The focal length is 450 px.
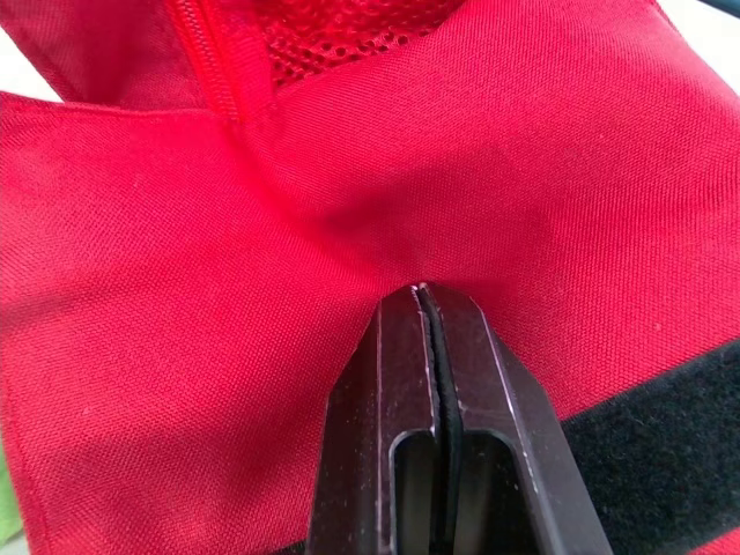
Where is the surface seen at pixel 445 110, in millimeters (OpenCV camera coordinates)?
(15, -35, 95)

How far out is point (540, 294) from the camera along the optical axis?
0.088 metres

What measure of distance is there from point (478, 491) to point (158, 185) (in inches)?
3.40

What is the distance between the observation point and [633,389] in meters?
0.082

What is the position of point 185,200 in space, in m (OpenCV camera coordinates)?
(-0.041, -0.017, 0.097)

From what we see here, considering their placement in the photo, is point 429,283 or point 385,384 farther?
point 429,283

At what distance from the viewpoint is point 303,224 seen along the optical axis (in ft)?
0.327

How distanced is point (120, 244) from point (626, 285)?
10.0cm

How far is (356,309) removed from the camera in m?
0.094

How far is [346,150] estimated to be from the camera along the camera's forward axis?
9.8 centimetres

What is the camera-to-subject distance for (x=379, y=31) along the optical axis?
10.3 cm

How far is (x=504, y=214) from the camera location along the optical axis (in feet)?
0.306

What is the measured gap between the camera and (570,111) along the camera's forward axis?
92mm

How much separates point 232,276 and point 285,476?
41 millimetres

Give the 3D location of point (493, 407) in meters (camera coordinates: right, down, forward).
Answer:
(0.016, 0.017, 0.060)

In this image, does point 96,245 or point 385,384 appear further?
point 96,245

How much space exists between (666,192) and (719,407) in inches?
1.62

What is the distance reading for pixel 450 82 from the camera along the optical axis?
0.314 feet

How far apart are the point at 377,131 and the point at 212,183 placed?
38 millimetres

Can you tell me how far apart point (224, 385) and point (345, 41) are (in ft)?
0.263
